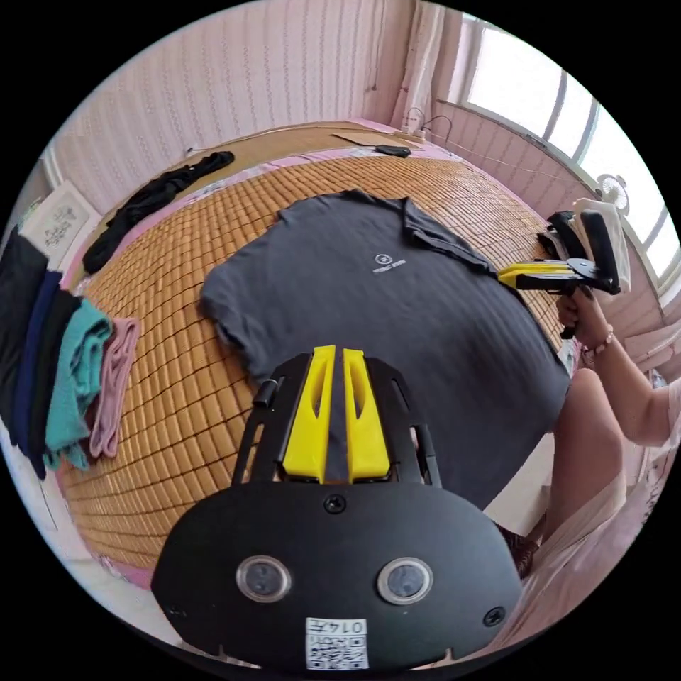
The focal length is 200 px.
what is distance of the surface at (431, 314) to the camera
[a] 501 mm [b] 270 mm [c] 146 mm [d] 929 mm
[b] 270 mm
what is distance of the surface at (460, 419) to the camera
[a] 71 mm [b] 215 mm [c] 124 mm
[b] 215 mm
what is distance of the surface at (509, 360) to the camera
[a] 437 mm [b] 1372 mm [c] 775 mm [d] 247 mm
[d] 247 mm
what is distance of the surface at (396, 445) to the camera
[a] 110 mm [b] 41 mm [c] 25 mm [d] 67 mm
[d] 67 mm
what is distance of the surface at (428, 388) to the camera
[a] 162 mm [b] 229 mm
[b] 229 mm
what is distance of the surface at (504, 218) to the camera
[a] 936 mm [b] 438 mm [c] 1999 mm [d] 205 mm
[b] 438 mm
